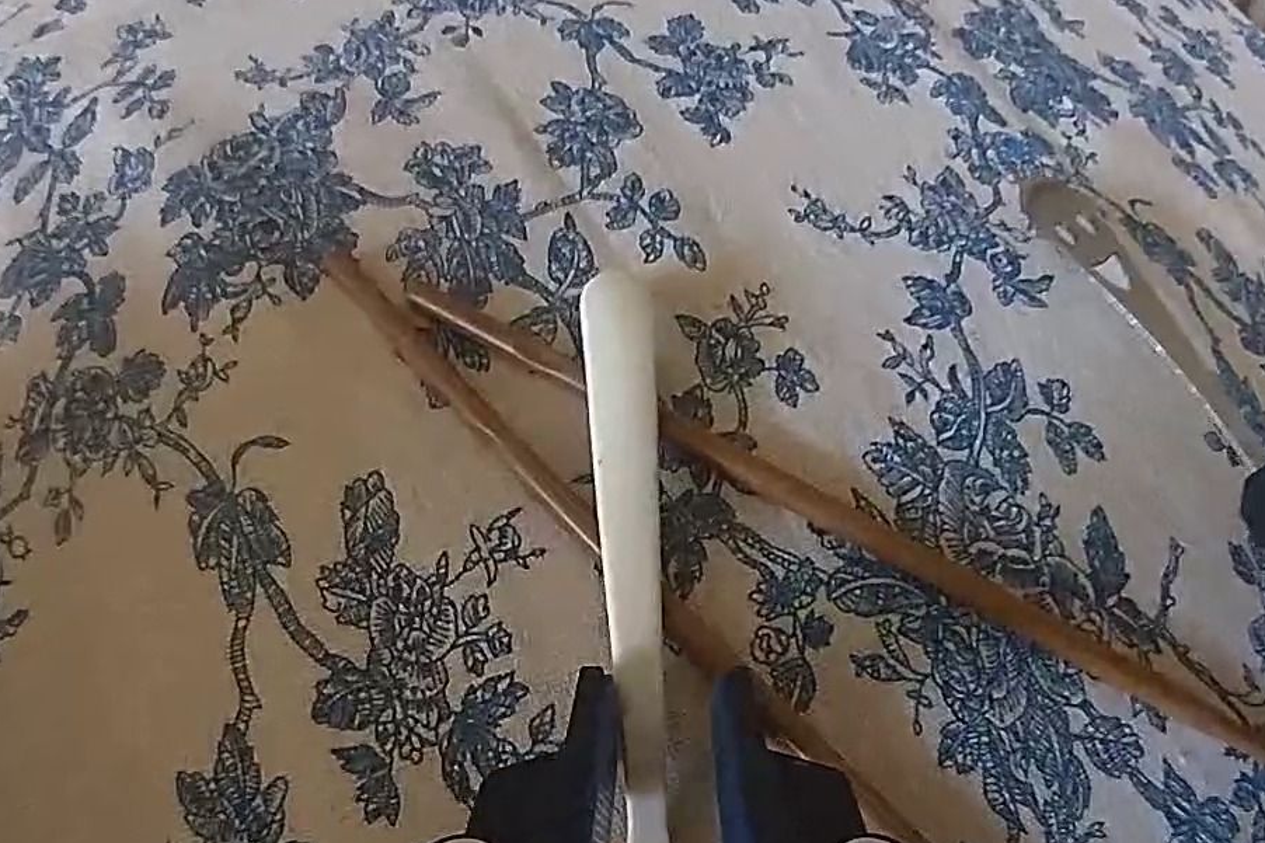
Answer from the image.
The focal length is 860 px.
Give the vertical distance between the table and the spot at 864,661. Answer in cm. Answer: 0.0 centimeters
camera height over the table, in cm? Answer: 13.6 centimeters
